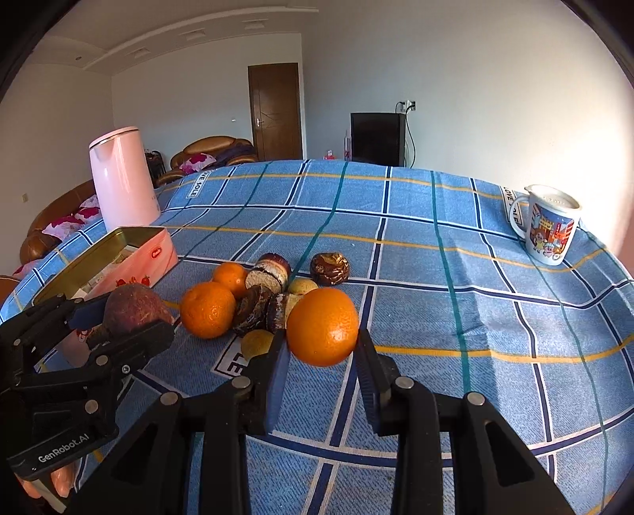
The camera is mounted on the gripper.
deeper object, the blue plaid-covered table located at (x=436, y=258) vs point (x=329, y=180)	Point (x=329, y=180).
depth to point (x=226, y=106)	3.20 m.
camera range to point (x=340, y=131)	2.57 m.
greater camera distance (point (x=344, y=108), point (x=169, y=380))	Point (x=344, y=108).
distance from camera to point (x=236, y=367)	0.16 m.
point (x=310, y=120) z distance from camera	3.51 m.
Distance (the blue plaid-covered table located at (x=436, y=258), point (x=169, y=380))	0.29 m.
